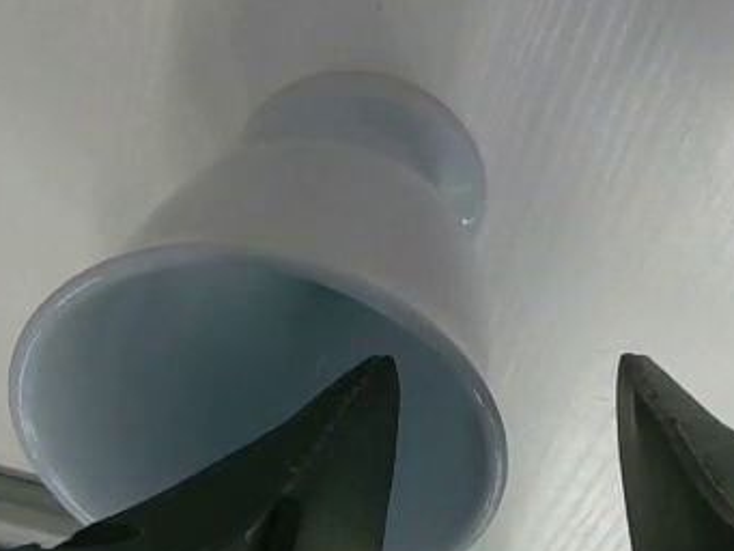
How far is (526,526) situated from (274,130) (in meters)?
0.17

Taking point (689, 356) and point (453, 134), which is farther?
point (689, 356)

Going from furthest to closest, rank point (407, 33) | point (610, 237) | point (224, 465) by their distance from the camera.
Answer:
point (610, 237) → point (407, 33) → point (224, 465)

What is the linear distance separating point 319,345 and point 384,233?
6.4 cm

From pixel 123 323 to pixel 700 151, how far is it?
5.44 inches

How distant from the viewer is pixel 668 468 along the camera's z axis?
0.317 ft

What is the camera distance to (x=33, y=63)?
0.22 metres

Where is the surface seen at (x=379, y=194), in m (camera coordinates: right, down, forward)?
(0.003, -0.015, 0.160)

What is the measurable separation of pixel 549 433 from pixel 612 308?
0.175 ft

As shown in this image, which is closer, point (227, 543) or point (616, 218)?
point (227, 543)

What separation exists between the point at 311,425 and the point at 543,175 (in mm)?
122

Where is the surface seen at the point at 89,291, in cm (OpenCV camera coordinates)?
(-4.1, 0.2, 13.5)

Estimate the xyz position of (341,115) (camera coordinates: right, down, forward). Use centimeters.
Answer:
(-0.6, -4.0, 21.2)

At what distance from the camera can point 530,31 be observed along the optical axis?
19.1 cm

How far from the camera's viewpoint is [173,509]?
3.40 inches

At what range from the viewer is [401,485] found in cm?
16.8

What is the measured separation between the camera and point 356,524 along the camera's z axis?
0.374 feet

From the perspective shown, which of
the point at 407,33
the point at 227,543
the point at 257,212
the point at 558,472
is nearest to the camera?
the point at 227,543

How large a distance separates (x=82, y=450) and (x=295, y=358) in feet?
0.17

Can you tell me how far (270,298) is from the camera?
0.665ft

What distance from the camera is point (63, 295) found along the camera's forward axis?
0.448 feet

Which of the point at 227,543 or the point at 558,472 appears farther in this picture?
the point at 558,472

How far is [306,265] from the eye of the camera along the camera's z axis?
127 millimetres
